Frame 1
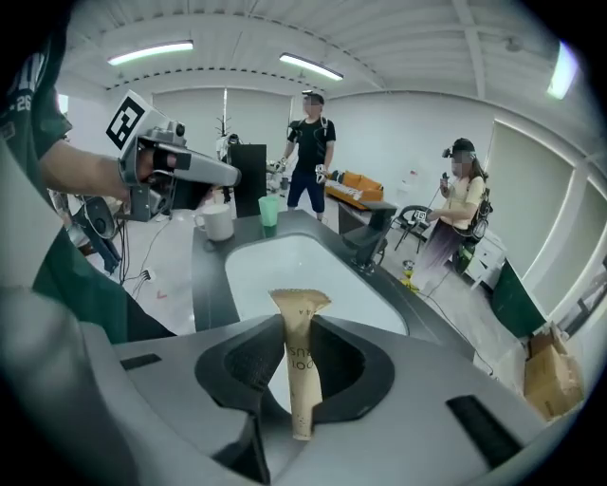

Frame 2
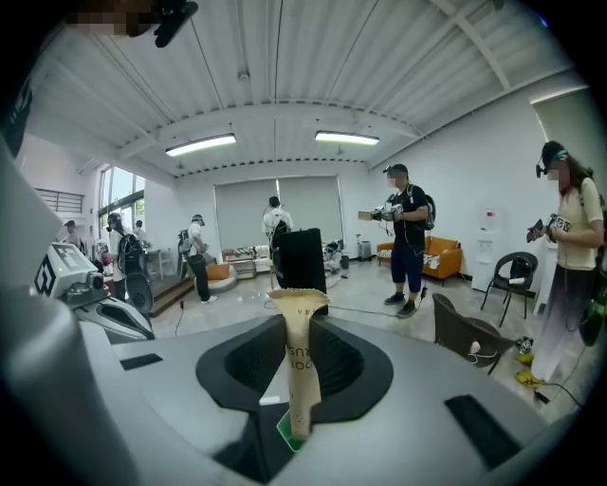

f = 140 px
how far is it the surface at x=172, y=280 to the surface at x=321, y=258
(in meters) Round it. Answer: 3.8 m
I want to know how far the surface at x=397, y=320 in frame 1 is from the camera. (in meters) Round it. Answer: 0.3 m
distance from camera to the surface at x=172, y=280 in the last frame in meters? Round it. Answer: 2.8 m
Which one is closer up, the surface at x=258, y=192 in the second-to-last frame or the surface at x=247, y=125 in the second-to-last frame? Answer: the surface at x=258, y=192 in the second-to-last frame
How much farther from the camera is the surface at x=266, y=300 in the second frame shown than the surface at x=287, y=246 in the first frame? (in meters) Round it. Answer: 1.8 m
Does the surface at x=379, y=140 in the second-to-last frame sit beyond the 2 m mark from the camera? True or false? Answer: true
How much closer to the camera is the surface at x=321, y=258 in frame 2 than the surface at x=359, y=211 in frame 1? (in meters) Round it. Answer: 1.7 m
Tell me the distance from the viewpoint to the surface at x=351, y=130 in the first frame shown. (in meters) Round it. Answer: 2.9 m
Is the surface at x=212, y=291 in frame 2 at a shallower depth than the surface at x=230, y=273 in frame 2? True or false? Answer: true
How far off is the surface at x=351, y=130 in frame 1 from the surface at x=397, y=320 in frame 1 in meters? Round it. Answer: 4.1 m
